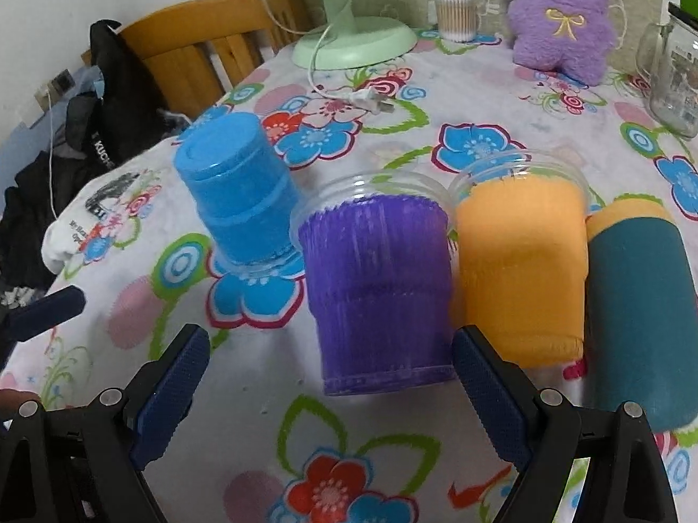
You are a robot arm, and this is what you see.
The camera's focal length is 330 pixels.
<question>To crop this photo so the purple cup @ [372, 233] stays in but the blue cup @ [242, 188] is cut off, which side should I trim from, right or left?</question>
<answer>left</answer>
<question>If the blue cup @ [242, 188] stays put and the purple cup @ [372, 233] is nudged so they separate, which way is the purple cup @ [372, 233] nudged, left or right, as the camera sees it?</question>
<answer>right</answer>
